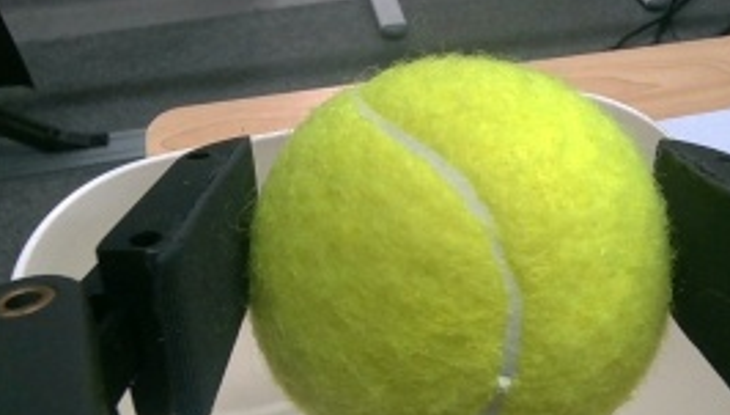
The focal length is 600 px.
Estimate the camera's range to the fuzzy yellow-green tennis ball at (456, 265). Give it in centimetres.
approx. 7.6cm
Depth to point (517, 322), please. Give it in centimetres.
approx. 7.6cm
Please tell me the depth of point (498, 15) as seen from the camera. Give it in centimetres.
approx. 166.1cm
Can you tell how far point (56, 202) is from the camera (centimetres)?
approx. 126.5cm
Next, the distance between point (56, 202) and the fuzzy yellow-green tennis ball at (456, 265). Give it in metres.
approx. 1.349m
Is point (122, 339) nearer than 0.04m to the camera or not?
no
